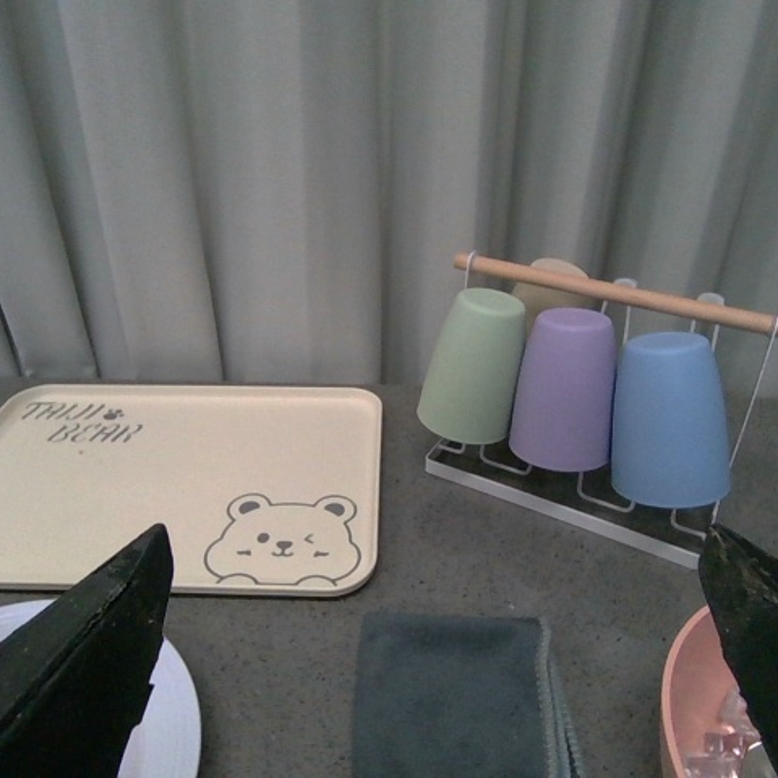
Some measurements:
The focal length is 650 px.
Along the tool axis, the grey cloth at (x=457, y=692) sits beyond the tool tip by 166 mm.
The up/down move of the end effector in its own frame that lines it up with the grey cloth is 273 mm down.
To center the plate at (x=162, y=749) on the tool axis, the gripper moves 118 mm left and 260 mm down.
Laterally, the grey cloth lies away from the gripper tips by 43 mm right.
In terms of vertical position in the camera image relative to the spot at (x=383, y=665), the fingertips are further up.
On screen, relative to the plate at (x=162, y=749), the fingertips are higher.
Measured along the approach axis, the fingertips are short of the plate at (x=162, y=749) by 123 mm.
